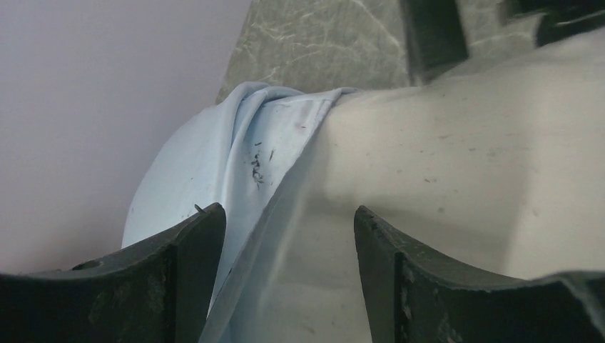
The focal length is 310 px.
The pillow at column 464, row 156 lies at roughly 14 cm from the camera.
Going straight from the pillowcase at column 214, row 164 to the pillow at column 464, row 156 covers 15 cm.
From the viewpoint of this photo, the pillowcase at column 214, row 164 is 21 cm away.
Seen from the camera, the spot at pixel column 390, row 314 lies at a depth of 9 cm.
